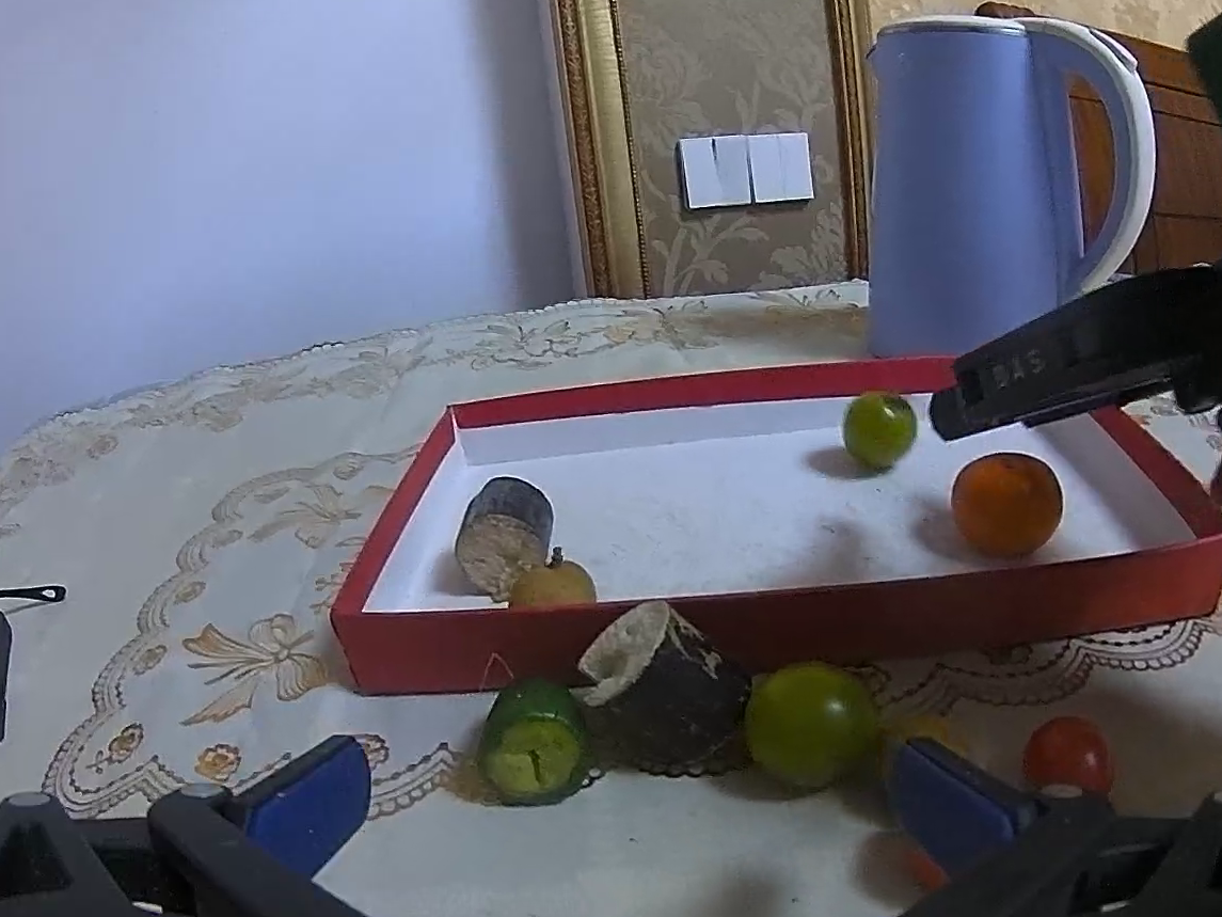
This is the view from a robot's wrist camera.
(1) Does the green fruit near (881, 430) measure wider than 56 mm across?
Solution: No.
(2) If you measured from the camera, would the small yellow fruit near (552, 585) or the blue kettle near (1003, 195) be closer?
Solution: small yellow fruit
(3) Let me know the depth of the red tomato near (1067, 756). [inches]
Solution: 6.7
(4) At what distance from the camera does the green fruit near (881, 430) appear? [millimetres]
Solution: 342
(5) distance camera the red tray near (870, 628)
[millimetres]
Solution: 237
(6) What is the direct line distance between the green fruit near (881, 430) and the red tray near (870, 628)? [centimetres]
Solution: 13.6
